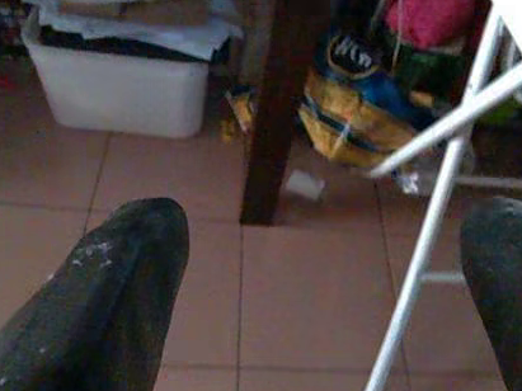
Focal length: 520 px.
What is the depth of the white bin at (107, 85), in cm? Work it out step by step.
Physical size ≈ 29.9 cm
Edges: (34, 63), (202, 115)
Size in pixels = √((202 − 34)² + (115 − 63)²) = 176 px
Distance from the camera = focal length × physical size ÷ size in pixels = 520 × 29.9 ÷ 176 = 88.3 cm
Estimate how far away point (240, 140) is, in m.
1.064
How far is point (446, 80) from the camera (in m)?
1.025
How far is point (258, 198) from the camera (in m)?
0.903
